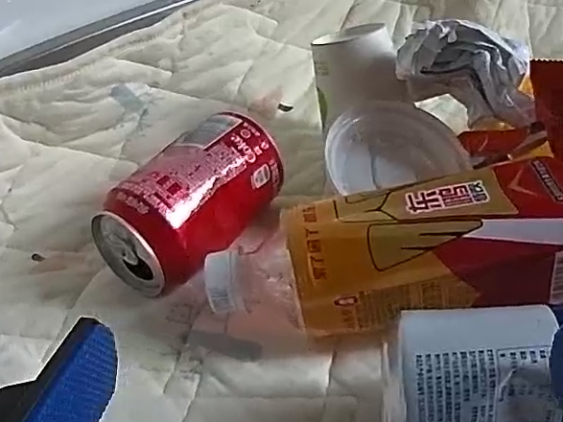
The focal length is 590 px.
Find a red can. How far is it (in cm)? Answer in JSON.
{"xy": [191, 198], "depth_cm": 30.1}
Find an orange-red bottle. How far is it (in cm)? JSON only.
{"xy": [426, 250], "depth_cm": 24.9}
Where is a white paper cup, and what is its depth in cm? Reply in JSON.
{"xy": [354, 58], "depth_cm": 37.3}
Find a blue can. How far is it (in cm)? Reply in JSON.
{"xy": [512, 389], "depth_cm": 18.3}
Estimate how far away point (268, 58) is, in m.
0.475
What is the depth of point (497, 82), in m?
0.336
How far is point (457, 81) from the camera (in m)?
0.366
